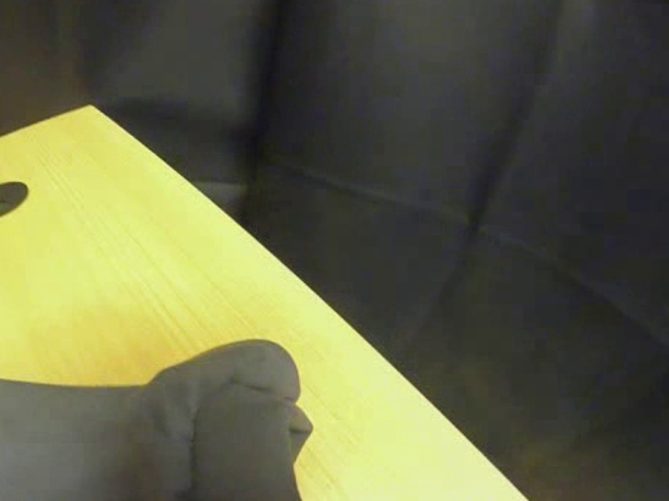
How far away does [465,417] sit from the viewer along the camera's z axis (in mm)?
608

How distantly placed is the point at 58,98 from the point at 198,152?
202 mm

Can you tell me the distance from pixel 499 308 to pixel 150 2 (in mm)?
534

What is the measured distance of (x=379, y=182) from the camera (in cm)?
52.6

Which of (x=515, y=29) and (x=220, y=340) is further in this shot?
(x=515, y=29)

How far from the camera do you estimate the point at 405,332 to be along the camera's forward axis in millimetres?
606

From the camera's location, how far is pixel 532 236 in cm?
45.6

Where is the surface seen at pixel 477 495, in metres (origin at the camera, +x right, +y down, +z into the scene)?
(0.076, 0.121, 0.181)

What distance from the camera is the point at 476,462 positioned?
19.4 centimetres

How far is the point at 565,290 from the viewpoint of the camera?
0.456m

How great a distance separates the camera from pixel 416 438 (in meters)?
0.201

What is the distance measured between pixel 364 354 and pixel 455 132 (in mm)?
313

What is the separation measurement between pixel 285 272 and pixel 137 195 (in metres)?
0.140

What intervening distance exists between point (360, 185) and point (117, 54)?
1.048 feet

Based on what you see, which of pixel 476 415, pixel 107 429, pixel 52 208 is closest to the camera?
pixel 107 429

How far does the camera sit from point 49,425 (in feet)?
0.533

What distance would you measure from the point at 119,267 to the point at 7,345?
9.0 centimetres

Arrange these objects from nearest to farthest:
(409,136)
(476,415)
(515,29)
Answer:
(515,29), (409,136), (476,415)

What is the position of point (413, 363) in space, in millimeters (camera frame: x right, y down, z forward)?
(115, 169, 618)

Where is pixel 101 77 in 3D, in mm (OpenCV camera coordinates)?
(-237, -227, 434)

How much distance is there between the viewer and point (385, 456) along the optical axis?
190 millimetres

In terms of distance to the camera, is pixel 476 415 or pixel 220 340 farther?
pixel 476 415
